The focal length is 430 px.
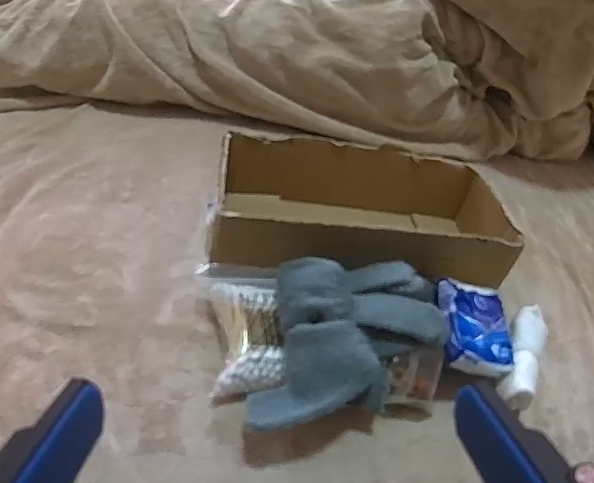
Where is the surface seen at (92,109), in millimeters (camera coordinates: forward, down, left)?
(530, -188, 282)

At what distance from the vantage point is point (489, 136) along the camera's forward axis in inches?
23.56

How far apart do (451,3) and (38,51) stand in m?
0.593

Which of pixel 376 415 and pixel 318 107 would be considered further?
pixel 318 107

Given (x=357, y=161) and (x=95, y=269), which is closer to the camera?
(x=95, y=269)

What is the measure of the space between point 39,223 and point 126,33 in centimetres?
29.2

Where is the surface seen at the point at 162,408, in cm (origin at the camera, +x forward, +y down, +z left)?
(24.7, 10.5, 8.5)

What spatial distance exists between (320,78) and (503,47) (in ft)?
0.918

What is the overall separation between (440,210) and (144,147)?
33.9cm

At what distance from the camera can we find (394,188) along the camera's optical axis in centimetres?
41.6

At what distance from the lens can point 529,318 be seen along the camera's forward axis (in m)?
0.300

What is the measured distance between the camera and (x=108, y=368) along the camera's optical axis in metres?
0.257

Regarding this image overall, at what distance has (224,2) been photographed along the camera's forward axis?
1.655 ft

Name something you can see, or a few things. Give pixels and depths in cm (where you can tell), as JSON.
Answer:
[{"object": "rumpled beige duvet", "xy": [280, 40], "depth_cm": 49.6}, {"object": "blue tissue pack", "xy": [478, 328], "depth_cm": 27.7}, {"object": "open cardboard box", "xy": [364, 220]}]

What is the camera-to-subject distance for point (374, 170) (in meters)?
0.403

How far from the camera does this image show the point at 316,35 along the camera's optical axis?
19.68 inches

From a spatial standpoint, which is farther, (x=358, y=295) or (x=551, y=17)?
(x=551, y=17)

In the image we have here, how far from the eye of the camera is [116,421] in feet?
0.768
